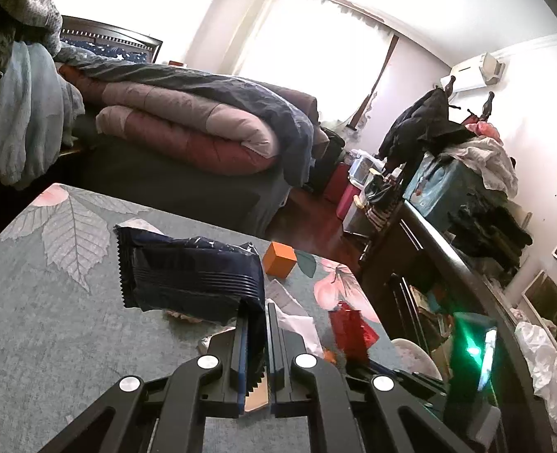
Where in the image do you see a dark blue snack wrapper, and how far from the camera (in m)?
(188, 281), 0.100 m

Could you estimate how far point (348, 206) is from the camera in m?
2.489

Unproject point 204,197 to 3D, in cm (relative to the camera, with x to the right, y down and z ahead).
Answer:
(-18.2, -7.4, 60.1)

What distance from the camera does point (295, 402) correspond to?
59 mm

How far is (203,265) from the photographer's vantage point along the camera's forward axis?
0.335 ft

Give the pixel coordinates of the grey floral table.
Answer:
[31, 315]

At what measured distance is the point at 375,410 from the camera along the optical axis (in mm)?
52

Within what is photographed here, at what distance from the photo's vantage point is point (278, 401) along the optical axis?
0.194ft

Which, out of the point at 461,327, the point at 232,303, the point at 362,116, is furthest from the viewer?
the point at 362,116

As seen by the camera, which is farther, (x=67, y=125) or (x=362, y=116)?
(x=362, y=116)

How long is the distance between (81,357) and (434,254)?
1.072 metres

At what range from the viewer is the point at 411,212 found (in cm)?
123.7

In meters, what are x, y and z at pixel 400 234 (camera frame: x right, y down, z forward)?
(0.656, 0.031, 1.242)

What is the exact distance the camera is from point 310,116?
2.481ft

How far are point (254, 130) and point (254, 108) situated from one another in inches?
3.02

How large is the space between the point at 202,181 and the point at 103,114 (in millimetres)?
394

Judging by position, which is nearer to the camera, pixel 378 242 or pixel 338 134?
pixel 378 242

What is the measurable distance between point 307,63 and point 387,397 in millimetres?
3291

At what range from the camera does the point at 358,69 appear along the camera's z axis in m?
2.542

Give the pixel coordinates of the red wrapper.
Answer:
(353, 328)
